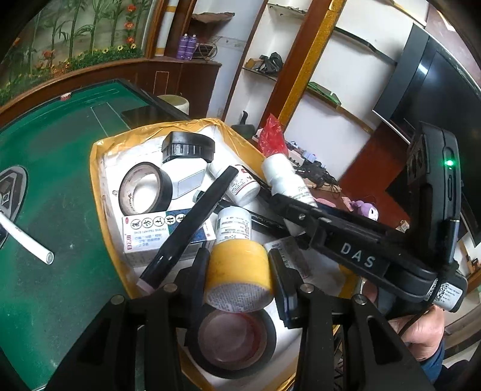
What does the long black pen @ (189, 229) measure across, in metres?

0.015m

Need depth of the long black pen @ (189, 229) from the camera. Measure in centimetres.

13.3cm

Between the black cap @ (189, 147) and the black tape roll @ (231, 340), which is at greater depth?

The black cap

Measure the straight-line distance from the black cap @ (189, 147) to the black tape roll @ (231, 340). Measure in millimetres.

182mm

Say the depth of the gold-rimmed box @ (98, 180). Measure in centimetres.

13.6cm

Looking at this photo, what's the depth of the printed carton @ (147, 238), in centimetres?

12.9cm

